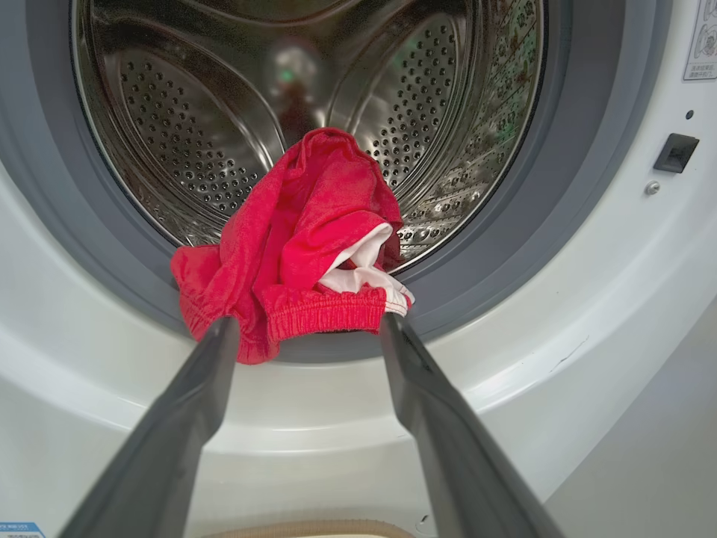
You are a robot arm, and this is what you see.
**Which of the spot at (497, 422) or the spot at (153, 249) is the shorter distance from the camera?**
spot at (153, 249)

**the depth at the spot at (290, 367)? (Unit: cm) No need to be exact. Leave out the unit.**
25

**Give me the direct distance from the spot at (153, 249) to the spot at (290, 367). (Unit: cm) No need to be exact. Leave out the unit.**
12

**What is the depth value of the spot at (555, 205)? (Unit: cm) No need to be exact. Leave out the unit.**
22

